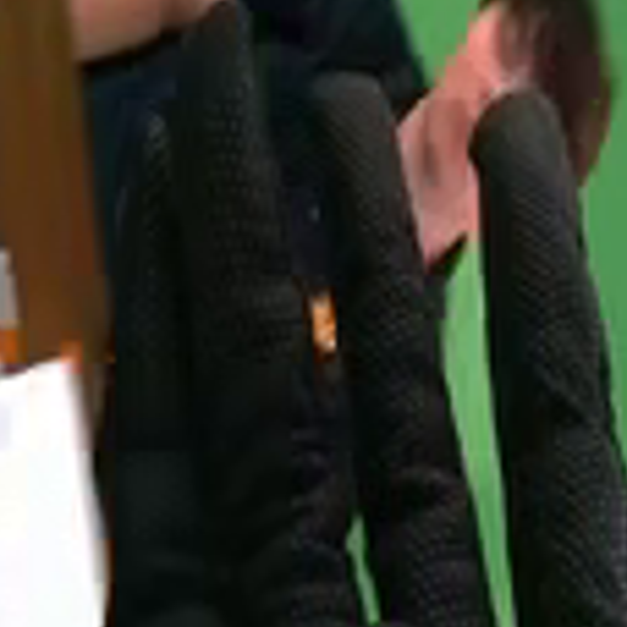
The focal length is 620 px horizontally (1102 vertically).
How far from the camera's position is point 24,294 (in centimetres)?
39.1

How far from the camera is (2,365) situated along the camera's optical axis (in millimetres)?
363

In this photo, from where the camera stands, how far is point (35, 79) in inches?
16.93

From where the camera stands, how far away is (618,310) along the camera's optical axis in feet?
4.628

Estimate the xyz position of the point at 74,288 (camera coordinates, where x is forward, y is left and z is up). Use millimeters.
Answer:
(450, 163, 9)

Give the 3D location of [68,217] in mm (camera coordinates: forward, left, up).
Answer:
(455, 168, 37)

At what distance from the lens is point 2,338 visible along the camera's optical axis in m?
0.366

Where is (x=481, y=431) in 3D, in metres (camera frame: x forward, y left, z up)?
(1.393, -0.388, -0.153)

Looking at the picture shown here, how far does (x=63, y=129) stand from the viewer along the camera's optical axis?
460 mm

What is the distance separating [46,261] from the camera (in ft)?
1.383

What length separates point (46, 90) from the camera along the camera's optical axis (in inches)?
17.40

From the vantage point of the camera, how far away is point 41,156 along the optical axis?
427mm
